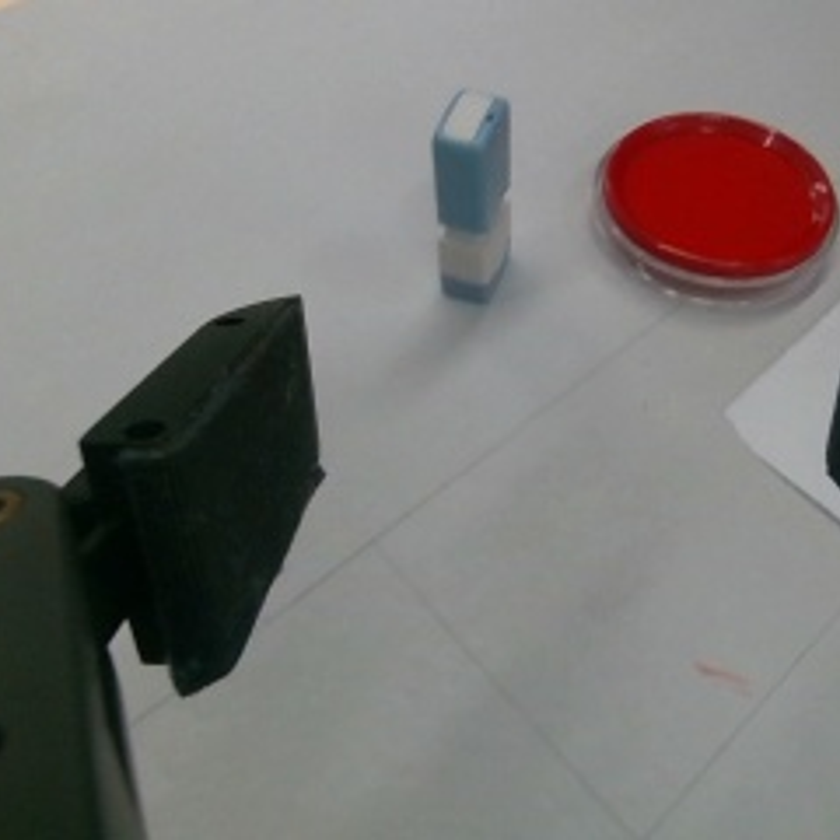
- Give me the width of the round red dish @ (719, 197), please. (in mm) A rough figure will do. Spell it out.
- seventy-six millimetres
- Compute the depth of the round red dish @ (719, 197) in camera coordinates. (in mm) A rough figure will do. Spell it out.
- two hundred forty-five millimetres
